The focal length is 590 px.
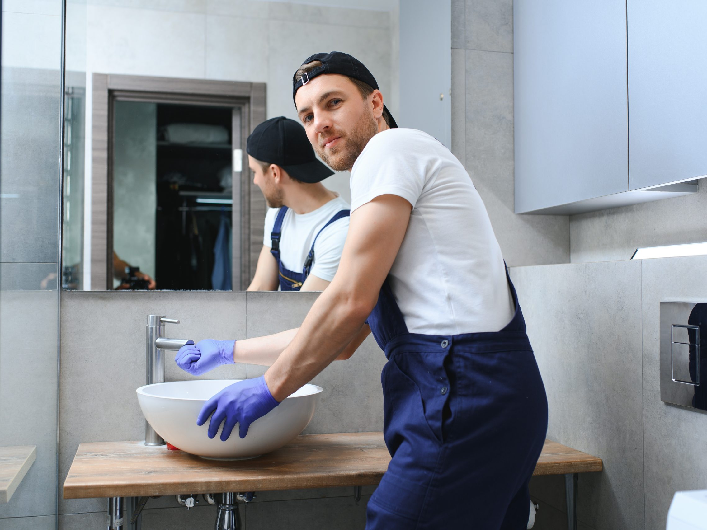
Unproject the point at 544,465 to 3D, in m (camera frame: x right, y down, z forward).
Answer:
(0.44, 0.46, 1.35)

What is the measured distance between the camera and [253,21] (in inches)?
64.6

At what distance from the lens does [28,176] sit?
102cm

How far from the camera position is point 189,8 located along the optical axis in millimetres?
1601

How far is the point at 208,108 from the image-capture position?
63.0 inches

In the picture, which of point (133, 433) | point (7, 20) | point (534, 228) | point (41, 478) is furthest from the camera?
point (534, 228)

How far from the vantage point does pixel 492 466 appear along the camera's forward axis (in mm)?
1029

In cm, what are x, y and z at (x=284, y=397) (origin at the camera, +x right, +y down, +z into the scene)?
(-14, 27, 119)

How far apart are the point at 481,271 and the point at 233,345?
693mm

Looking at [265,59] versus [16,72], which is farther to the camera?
[265,59]

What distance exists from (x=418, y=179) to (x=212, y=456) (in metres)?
0.76

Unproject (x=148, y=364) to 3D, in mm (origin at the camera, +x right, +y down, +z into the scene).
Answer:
(-523, 254, 1487)

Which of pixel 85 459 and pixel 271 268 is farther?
pixel 271 268

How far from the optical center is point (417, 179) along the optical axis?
1064 mm

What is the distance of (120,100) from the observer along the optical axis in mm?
1556

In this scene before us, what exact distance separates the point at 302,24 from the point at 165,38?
1.25 ft

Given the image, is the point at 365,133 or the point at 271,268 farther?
the point at 271,268

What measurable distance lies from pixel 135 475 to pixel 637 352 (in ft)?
3.63

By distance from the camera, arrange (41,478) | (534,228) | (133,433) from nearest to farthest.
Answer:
(41,478) → (133,433) → (534,228)

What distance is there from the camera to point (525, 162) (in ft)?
5.79

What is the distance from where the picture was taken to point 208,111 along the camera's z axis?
160cm

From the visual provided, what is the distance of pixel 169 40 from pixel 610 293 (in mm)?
1312

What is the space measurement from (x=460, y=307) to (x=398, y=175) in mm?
258
